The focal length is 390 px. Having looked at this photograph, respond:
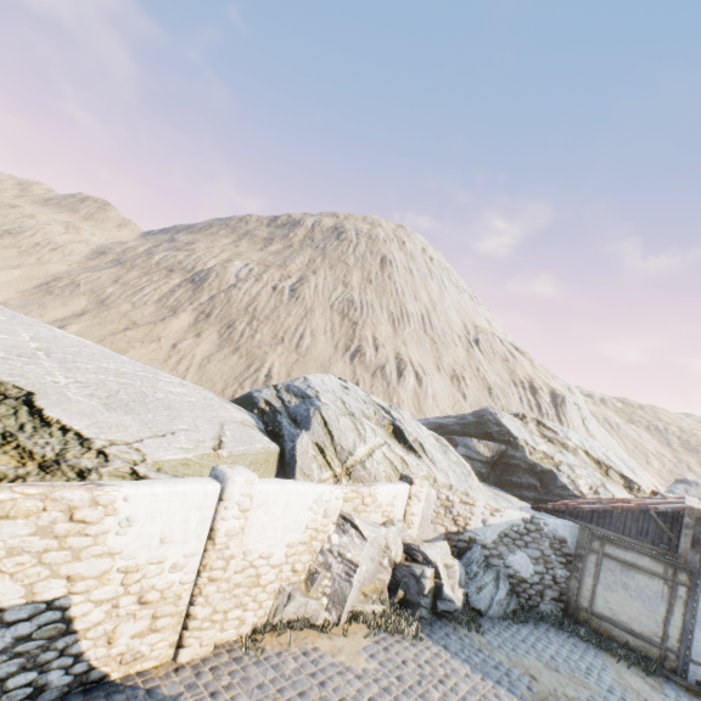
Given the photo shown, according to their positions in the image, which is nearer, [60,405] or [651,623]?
[60,405]

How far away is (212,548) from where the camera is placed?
22.5 ft

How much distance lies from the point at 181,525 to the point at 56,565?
1.67 meters

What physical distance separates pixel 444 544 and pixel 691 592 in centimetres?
659

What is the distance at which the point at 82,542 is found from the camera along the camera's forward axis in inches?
218

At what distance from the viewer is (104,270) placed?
5753 centimetres

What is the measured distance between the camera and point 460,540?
38.8 ft

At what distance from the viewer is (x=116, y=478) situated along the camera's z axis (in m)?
7.80

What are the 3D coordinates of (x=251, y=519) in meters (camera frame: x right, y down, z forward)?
(-1.92, 3.29, 7.55)

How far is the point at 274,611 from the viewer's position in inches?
320

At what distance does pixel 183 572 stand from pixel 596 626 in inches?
471

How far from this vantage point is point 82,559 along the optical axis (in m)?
5.55

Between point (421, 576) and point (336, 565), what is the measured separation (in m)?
2.63

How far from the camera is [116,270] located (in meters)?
57.8

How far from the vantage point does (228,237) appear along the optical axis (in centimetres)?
7786

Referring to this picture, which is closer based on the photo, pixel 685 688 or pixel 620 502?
pixel 685 688

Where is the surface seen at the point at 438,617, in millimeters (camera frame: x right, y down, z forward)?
(2391, 7200, 10175)

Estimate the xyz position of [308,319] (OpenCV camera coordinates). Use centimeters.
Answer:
(-547, -405, 5217)

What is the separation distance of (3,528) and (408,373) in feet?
142

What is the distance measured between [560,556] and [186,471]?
1147 centimetres

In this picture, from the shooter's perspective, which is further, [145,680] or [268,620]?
[268,620]

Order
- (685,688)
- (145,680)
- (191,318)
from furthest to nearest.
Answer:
1. (191,318)
2. (685,688)
3. (145,680)

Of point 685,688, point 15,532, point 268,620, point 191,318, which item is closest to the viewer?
point 15,532
